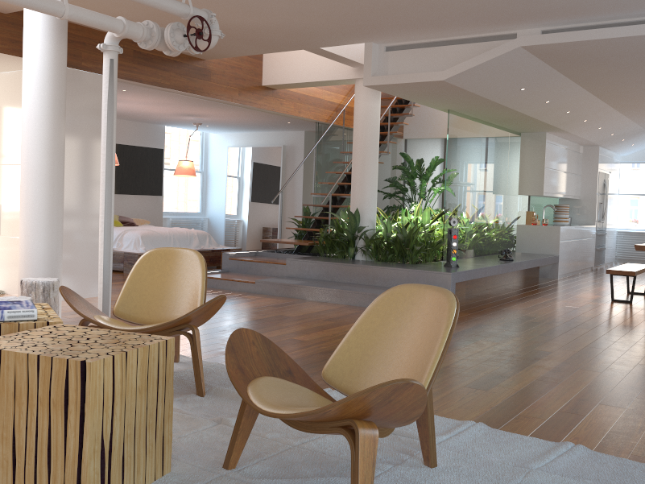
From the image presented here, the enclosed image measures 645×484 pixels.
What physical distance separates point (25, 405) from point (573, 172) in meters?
11.9

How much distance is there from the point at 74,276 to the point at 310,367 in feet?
11.5

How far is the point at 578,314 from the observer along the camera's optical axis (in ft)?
24.2

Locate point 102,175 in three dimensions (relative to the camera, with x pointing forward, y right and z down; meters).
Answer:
(5.25, -1.63, -0.50)

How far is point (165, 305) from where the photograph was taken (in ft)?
13.9

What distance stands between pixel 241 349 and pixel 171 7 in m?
3.18

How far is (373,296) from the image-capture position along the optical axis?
7.25 metres

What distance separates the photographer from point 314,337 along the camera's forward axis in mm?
5584

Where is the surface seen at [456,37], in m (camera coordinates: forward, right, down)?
(6.93, 1.31, -1.99)

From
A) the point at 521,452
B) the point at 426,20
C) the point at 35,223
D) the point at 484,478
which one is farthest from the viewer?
the point at 426,20

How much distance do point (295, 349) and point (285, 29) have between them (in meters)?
3.33

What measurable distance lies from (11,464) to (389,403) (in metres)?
1.28

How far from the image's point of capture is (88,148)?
7.10 metres

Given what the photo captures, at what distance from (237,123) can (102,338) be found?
9.79 m

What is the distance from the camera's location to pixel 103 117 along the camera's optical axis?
5230 mm

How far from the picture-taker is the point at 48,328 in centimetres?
279

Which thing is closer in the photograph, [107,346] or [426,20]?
[107,346]

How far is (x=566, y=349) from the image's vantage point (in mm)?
5493

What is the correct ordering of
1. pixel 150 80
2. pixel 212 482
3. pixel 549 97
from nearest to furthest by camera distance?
pixel 212 482
pixel 150 80
pixel 549 97

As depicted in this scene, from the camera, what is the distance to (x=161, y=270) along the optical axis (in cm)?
436

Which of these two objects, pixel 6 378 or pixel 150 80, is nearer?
pixel 6 378

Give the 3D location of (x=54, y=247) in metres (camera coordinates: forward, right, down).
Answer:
(5.55, -2.10, 0.04)

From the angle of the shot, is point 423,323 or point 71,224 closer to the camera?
point 423,323
